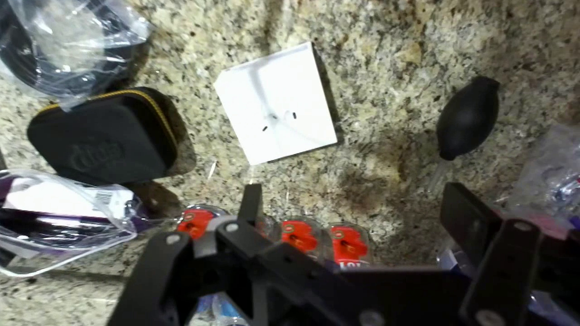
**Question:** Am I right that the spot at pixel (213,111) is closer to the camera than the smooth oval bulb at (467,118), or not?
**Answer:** No

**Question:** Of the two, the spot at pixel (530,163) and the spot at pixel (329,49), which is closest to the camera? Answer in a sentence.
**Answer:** Of the spot at pixel (530,163) and the spot at pixel (329,49), the one in front from the camera's view is the spot at pixel (329,49).

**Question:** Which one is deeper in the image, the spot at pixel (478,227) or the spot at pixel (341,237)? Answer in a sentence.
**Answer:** Of the two, the spot at pixel (341,237) and the spot at pixel (478,227), the farther is the spot at pixel (341,237).

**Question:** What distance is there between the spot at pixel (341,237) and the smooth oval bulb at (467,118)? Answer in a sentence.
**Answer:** The spot at pixel (341,237) and the smooth oval bulb at (467,118) sit about 216 mm from each other.

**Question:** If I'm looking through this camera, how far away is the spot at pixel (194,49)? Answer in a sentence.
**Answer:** Measured from the camera, the spot at pixel (194,49) is 349 mm away.

